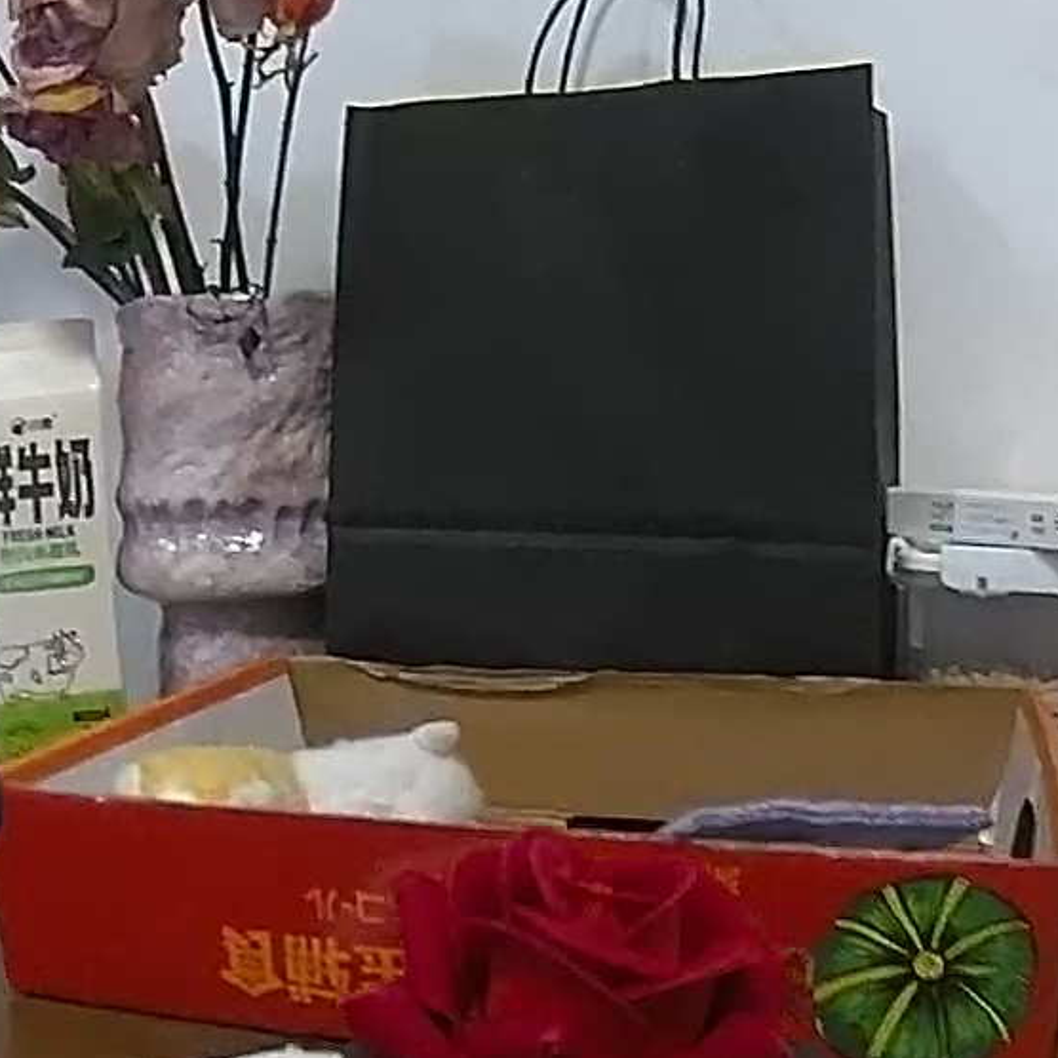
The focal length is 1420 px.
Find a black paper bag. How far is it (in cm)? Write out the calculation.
Position in the image: (619, 322)
Edges: (612, 90), (612, 666)
Size in pixels = 666 − 90 = 576 px
Real size ≈ 25.6 cm
Depth = focal length × real size / size in pixels = 1420 × 25.6 / 576 = 63.1 cm
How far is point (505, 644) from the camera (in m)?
0.63
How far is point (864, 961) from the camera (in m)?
0.36
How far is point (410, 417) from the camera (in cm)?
63.0
